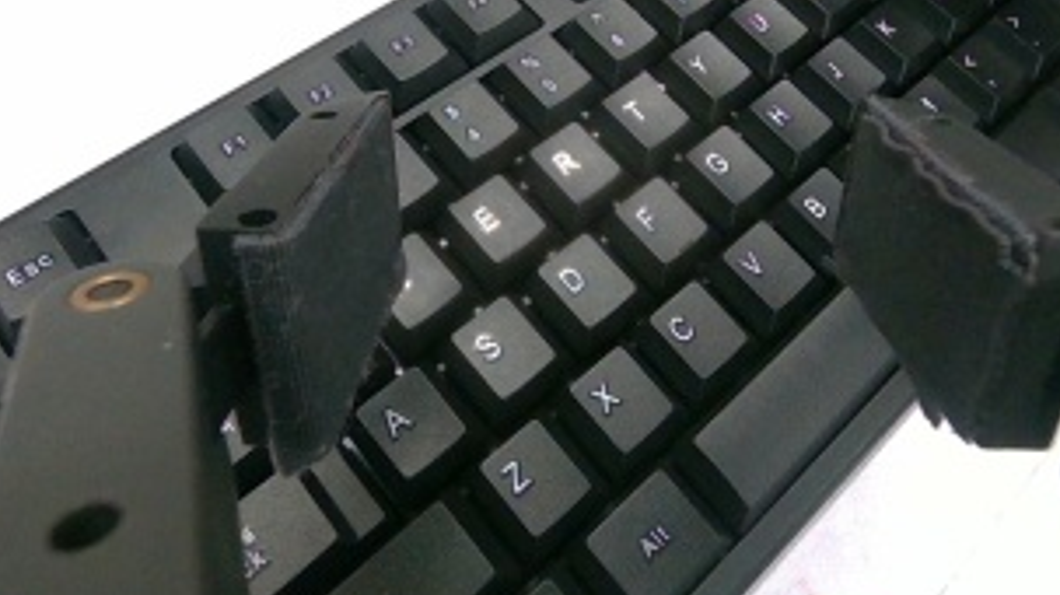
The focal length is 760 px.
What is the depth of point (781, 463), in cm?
12.6
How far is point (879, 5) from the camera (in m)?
0.177
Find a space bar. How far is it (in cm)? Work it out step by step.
Location: (757, 442)
Endpoints: (756, 377), (823, 443)
Size in the image = sqrt((823 - 756)**2 + (443 - 377)**2) = 94 px
Physical size ~ 1.6 cm
Depth = focal length * physical size / size in the image = 760 * 1.6 / 94 = 12.9 cm
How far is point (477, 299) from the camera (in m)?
0.133
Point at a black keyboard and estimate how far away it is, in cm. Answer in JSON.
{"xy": [638, 390], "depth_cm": 12.7}
